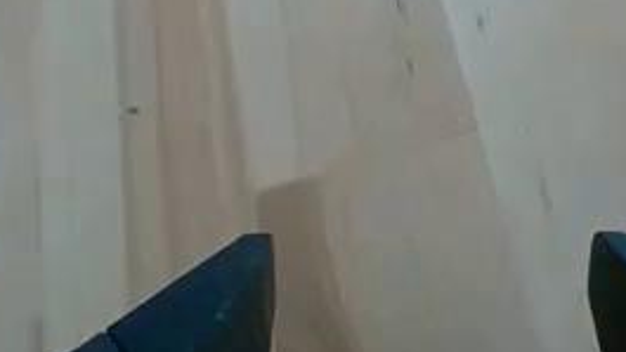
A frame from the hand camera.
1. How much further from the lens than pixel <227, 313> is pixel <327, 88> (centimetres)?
7 cm
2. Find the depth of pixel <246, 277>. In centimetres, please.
9 cm
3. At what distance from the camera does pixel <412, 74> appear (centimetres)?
15 cm
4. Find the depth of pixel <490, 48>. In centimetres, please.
15 cm
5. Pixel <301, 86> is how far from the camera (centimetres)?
16 cm
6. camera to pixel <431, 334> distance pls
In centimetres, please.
13 cm
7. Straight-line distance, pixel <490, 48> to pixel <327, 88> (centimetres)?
3 cm
